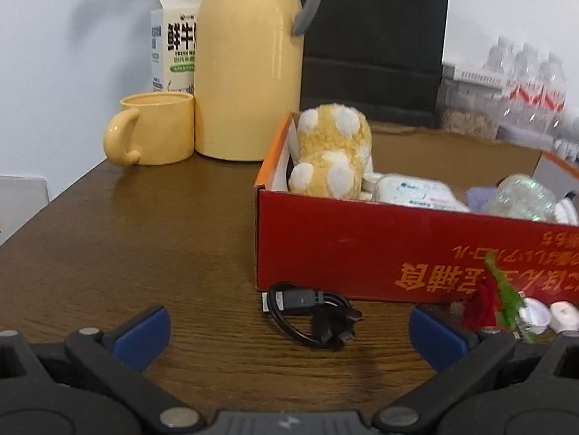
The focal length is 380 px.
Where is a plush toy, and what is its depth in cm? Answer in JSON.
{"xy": [332, 155], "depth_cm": 27.9}
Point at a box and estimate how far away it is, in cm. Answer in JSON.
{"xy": [363, 250], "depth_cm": 21.3}
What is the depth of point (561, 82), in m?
0.577
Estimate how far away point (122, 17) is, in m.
0.610
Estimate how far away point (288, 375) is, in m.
0.179
